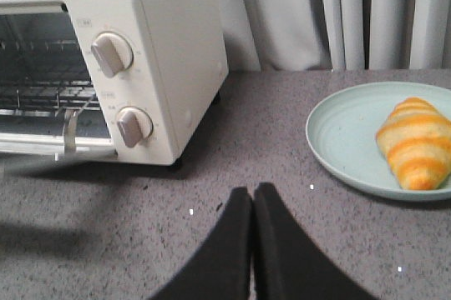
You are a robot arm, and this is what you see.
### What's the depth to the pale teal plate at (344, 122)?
~49 cm

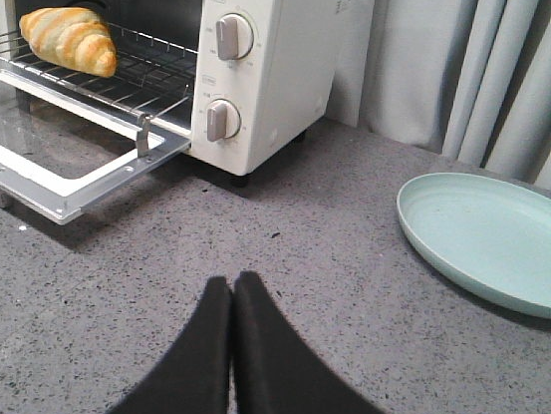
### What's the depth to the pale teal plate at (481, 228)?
~48 cm

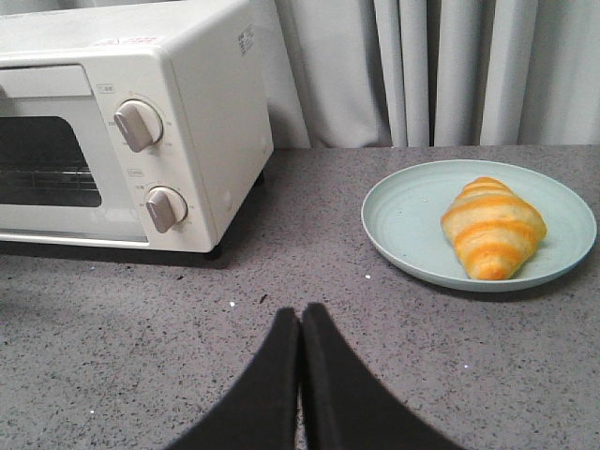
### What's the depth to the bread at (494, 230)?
~37 cm

